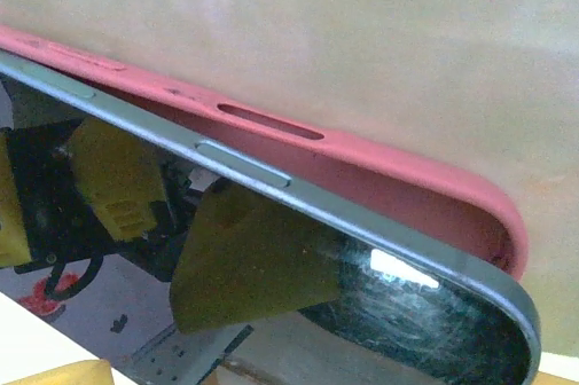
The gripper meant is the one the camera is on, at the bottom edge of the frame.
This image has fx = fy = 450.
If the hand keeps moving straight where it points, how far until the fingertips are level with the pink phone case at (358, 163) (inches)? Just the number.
0.4
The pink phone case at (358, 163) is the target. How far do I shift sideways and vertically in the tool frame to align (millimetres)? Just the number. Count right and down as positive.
+15, -44
